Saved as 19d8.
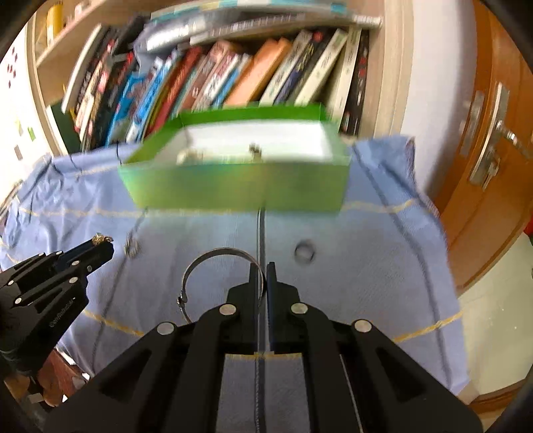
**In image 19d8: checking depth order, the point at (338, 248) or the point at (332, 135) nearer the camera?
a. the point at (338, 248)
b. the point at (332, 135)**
a.

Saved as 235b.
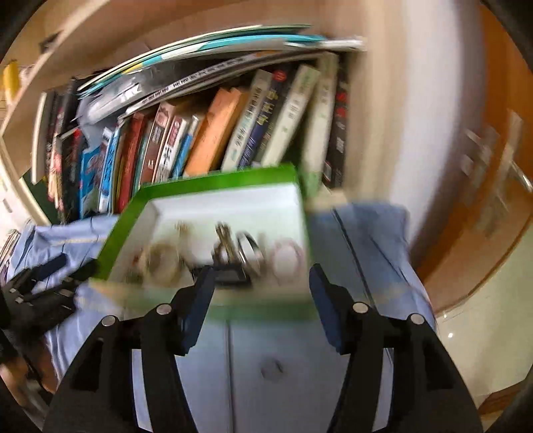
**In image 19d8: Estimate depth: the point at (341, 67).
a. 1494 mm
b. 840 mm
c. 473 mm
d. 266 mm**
d.

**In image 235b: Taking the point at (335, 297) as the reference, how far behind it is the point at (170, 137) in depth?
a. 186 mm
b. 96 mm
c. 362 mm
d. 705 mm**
a.

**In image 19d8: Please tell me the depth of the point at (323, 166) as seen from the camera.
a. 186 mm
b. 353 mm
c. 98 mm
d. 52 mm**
a.

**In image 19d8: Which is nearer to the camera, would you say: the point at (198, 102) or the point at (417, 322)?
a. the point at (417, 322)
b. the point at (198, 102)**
a.

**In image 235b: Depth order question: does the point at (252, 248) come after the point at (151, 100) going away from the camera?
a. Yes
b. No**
a.

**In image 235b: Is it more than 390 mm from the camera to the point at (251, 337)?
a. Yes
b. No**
b.

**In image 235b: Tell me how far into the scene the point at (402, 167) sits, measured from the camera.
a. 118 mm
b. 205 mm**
b.

